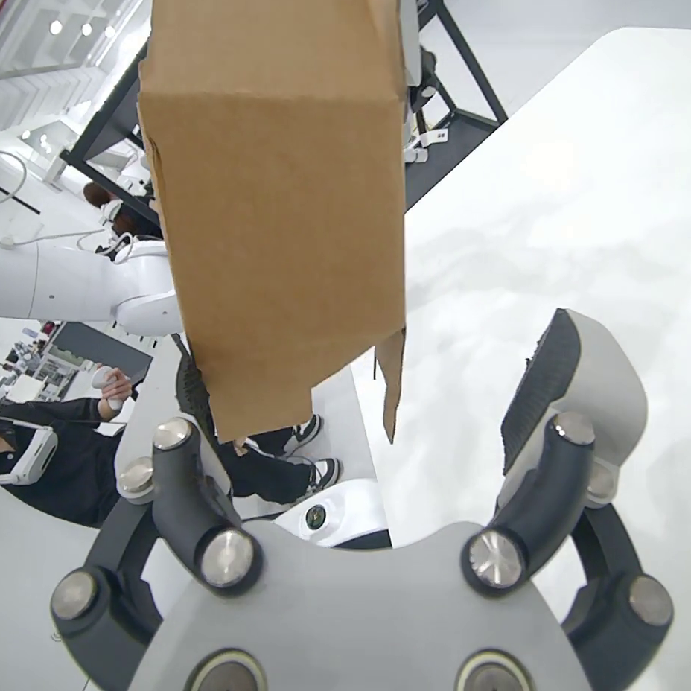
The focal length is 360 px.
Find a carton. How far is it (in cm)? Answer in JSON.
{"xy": [277, 202], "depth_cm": 10.8}
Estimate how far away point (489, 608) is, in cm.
5.1
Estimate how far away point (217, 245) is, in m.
0.107
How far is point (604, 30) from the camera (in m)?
1.556
